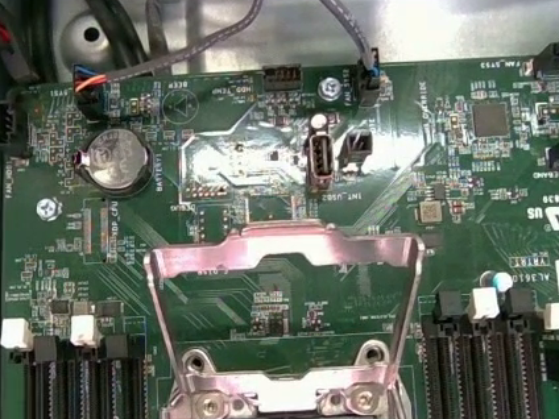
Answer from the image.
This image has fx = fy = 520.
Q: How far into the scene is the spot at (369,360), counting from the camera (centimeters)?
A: 15.6 cm
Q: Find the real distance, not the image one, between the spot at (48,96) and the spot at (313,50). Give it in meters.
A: 0.094 m
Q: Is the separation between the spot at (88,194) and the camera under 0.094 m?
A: no
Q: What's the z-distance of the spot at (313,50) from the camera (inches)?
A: 7.7 in
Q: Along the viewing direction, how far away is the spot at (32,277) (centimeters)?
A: 16.4 cm
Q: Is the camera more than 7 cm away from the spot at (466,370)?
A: yes
